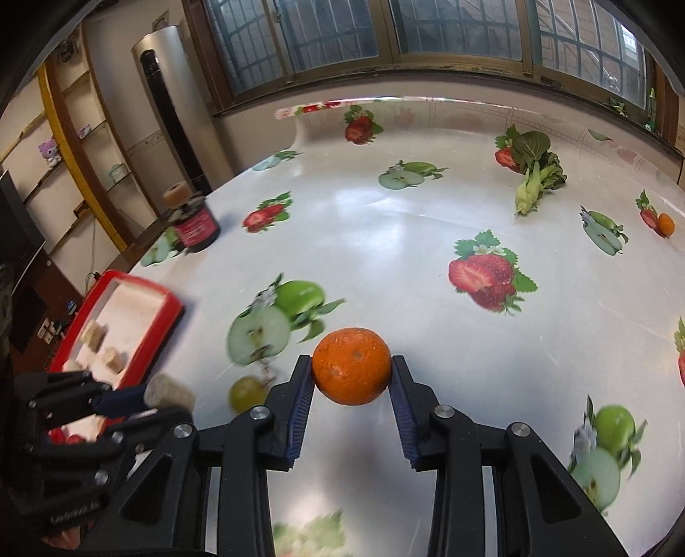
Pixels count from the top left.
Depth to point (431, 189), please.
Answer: About 28.8 centimeters from the camera.
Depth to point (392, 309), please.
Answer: About 18.9 centimeters from the camera.
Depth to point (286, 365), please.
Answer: About 17.7 centimeters from the camera.
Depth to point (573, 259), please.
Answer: About 18.0 centimeters from the camera.
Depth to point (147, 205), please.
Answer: About 148.3 centimeters from the camera.
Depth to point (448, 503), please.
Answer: About 4.4 centimeters from the camera.
